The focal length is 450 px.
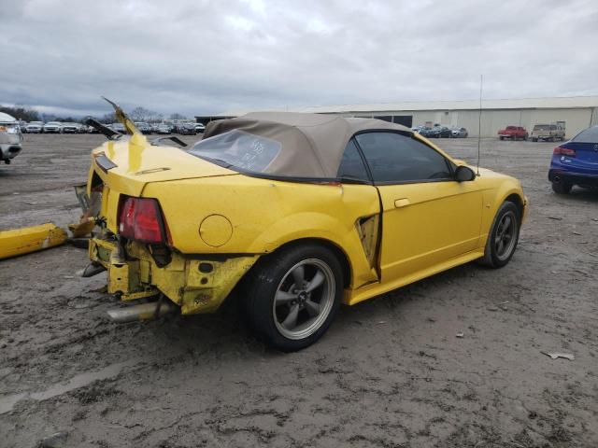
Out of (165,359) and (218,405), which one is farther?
(165,359)

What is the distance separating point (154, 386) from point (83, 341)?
77 centimetres

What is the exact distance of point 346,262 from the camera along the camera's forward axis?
9.95 ft

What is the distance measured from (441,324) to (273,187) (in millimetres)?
1687

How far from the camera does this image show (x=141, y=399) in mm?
2393

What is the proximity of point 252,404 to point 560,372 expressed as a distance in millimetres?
1847

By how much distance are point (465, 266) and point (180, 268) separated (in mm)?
3202

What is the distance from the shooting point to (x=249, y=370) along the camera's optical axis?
2678mm

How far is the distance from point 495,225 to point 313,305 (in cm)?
236

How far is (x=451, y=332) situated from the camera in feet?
10.5

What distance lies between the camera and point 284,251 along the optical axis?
269 centimetres

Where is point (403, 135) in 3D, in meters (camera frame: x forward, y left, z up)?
(3.68, -0.85, 0.72)

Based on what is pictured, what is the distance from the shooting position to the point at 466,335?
10.4 feet

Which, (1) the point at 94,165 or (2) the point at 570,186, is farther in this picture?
(2) the point at 570,186

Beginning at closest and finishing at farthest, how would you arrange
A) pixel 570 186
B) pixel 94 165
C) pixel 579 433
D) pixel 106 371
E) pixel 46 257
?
pixel 579 433
pixel 106 371
pixel 94 165
pixel 46 257
pixel 570 186

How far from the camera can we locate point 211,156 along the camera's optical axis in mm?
3221

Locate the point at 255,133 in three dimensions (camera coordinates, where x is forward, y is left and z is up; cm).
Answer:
(338, 32, 68)

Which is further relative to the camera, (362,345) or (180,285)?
(362,345)

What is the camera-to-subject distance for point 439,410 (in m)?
2.35

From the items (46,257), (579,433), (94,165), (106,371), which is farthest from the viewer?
(46,257)

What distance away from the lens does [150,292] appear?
2564mm

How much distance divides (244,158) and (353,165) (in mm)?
762

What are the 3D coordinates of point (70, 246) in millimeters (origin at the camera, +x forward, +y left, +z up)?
(4961, 2502, -251)
